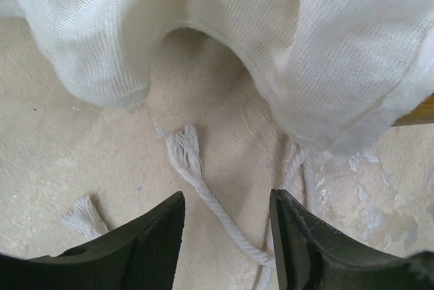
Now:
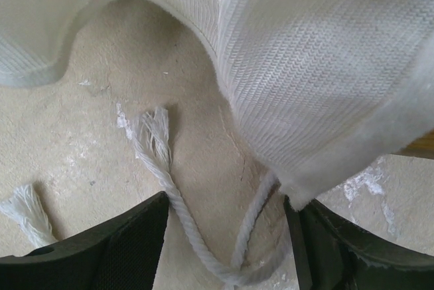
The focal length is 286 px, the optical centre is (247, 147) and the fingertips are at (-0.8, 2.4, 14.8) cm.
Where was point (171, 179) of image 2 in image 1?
[205, 186]
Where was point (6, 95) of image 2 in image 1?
[53, 121]
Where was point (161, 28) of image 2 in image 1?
[183, 49]
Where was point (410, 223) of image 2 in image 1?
[403, 183]
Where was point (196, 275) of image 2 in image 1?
[238, 256]
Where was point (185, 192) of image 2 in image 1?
[219, 186]
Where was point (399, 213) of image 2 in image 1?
[394, 176]
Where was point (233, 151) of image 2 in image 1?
[257, 144]
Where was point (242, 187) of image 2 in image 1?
[268, 173]
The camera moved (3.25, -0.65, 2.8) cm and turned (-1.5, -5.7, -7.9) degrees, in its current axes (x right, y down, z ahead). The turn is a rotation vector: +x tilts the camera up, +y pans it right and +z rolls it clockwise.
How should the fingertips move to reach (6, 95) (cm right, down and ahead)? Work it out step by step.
Match in image 1: (53, 121)
Lens distortion: small
Corrected for the turn = (53, 121) rotated by (1.5, 5.7, 7.9) degrees = (97, 92)
Disparity in x = 97 − 6 = 91 px
Pixels from centre = 97 − 247 = -150 px
Depth = (focal length × move right − pixels from centre × move ahead) / disparity = (286 × 3.25 − (-150) × 2.8) / 91 = (929.5 − (-420)) / 91 = 1349.5 / 91 = 14.8 cm
Right of the camera = (x − centre x) × depth / focal length = (6 − 247) × 14.8 / 286 = -12.5 cm
Down from the camera = (y − centre y) × depth / focal length = (95 − 147) × 14.8 / 286 = -2.7 cm
From the fingertips = (right, down, depth) − fingertips = (-12.5, -2.7, 14.8) − (-0.8, 2.4, 14.8) = (-11.7, -5.1, 0.0) cm
If I closed now, would that point be between the fingertips? no
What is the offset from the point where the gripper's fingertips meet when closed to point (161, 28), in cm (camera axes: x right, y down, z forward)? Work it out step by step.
Match in image 1: (183, 49)
Lens distortion: small
Corrected for the turn = (183, 49) rotated by (1.5, 5.7, 7.9) degrees = (226, 36)
Disparity in x = 226 − 161 = 65 px
Pixels from centre = 226 − 247 = -21 px
Depth = (focal length × move right − pixels from centre × move ahead) / disparity = (286 × 3.25 − (-21) × 2.8) / 65 = (929.5 − (-58.8)) / 65 = 988.3 / 65 = 15.2 cm
Right of the camera = (x − centre x) × depth / focal length = (161 − 247) × 15.2 / 286 = -4.6 cm
Down from the camera = (y − centre y) × depth / focal length = (28 − 147) × 15.2 / 286 = -6.3 cm
From the fingertips = (right, down, depth) − fingertips = (-4.6, -6.3, 15.2) − (-0.8, 2.4, 14.8) = (-3.8, -8.7, 0.4) cm
If I closed now, would that point be between the fingertips? no
